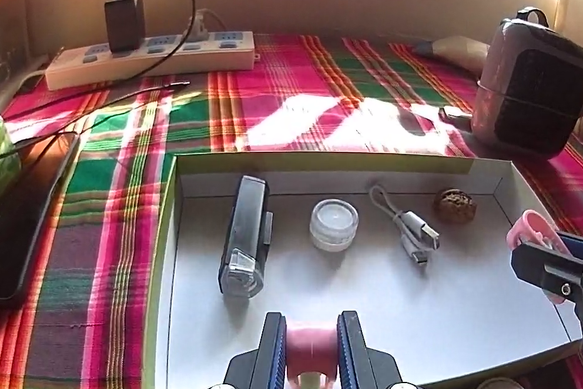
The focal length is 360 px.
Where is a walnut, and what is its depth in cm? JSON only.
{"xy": [453, 205], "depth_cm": 22.2}
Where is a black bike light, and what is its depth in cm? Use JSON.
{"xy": [245, 243], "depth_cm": 17.5}
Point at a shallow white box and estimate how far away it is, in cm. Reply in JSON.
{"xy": [457, 318], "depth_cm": 18.9}
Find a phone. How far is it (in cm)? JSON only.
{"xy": [11, 231], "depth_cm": 18.0}
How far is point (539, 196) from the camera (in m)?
0.28
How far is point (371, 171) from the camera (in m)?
0.23
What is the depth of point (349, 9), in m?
0.48
